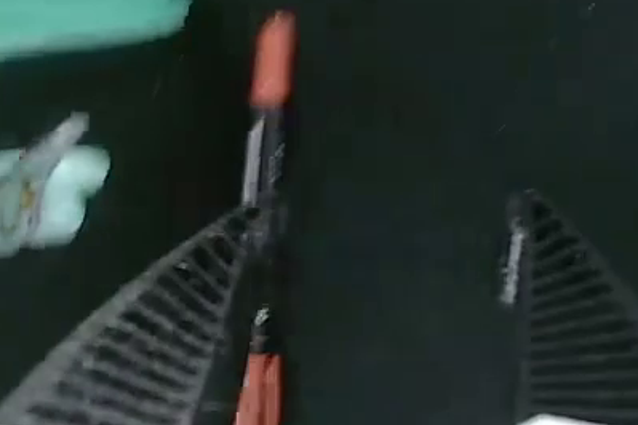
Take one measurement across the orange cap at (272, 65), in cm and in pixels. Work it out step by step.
Actual size ≈ 3.0 cm
Opposite edges: (268, 107), (278, 11)
Size in the image = √((278 - 268)² + (107 - 11)²) = 97 px
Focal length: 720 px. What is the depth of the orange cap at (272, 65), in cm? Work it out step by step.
Distance = focal length × actual size / size in the image = 720 × 3.0 / 97 = 22.3 cm
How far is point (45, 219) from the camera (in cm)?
20.8
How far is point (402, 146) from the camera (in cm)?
21.6
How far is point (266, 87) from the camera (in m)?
0.210
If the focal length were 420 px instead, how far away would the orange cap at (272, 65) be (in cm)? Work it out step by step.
Distance = focal length × actual size / size in the image = 420 × 3.0 / 97 = 13.0 cm
